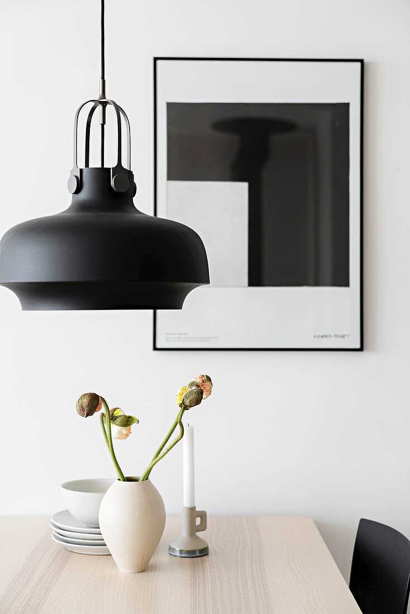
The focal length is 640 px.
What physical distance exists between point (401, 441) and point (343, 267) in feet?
1.76

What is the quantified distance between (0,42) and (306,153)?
940 mm

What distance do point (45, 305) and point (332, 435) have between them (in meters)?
1.21

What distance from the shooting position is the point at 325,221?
6.07ft

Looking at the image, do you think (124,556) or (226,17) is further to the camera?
(226,17)

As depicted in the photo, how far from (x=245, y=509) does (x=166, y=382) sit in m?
0.44

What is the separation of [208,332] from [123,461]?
1.46ft

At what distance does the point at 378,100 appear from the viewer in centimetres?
186

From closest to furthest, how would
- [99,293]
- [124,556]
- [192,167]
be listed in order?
[99,293] < [124,556] < [192,167]

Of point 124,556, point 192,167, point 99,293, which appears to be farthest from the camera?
point 192,167

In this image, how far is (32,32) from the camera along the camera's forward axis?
6.06ft

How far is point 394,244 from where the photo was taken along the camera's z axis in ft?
6.12

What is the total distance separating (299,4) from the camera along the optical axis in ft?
6.08

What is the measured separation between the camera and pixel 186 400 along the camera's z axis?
4.75 ft

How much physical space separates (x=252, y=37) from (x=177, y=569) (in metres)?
1.44

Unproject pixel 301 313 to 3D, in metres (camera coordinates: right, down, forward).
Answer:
(0.28, 0.02, 1.85)

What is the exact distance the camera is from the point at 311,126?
6.07ft

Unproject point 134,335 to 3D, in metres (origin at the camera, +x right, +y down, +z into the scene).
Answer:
(-0.21, 0.08, 1.86)

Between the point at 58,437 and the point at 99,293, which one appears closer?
the point at 99,293

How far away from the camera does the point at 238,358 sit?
1.86 metres

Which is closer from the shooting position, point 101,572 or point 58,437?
point 101,572

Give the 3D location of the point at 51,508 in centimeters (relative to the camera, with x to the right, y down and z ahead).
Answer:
(-44, 58, 185)

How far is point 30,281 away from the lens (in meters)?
0.81
